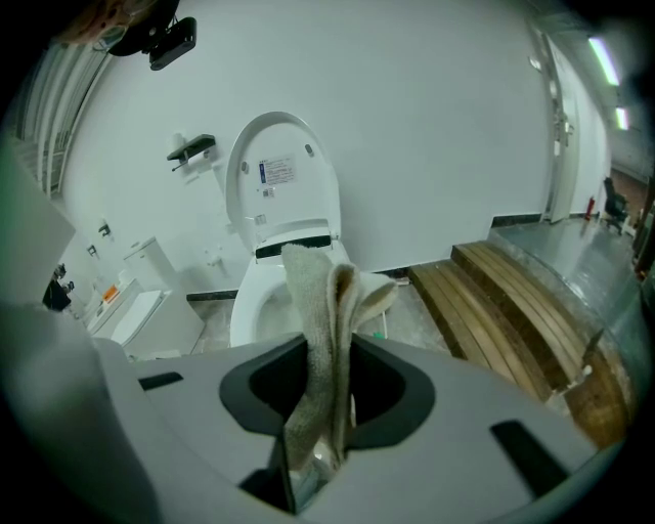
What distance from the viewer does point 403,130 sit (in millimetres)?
574

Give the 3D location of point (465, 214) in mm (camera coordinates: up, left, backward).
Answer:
(291, -873, -788)

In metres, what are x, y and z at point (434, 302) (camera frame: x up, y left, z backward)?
(-0.230, -0.557, -0.716)

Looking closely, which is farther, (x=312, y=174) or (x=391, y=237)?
(x=391, y=237)

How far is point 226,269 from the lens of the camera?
38.66 inches

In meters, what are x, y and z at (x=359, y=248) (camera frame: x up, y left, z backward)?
(0.068, -0.181, -0.920)

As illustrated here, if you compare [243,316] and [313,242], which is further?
[313,242]

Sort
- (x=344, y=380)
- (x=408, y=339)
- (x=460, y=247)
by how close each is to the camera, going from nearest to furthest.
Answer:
(x=344, y=380), (x=408, y=339), (x=460, y=247)

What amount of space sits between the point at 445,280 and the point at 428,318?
0.858 ft

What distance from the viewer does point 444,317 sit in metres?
0.624

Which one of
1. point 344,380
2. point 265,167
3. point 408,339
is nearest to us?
point 344,380

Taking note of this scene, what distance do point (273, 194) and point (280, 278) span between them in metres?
0.326

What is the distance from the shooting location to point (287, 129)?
0.475 meters

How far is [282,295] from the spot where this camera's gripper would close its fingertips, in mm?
473

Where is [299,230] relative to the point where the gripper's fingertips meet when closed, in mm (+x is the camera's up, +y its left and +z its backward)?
(171, 118, -514)

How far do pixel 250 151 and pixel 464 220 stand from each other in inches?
48.96

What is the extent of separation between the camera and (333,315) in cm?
9.1

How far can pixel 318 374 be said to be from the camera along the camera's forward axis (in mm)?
82

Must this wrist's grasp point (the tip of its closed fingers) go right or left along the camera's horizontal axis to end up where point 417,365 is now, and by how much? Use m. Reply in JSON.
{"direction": "right", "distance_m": 0.045}

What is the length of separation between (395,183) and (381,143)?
0.212 meters

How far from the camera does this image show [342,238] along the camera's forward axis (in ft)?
2.906

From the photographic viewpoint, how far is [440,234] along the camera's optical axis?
87.0 cm

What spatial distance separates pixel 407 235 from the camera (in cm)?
87.6

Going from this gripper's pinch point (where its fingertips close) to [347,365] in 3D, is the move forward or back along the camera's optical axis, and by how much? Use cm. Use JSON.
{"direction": "back", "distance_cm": 2.1}

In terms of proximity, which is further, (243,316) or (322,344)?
(243,316)

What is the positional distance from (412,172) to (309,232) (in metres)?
0.622

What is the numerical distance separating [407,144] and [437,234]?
0.572 m
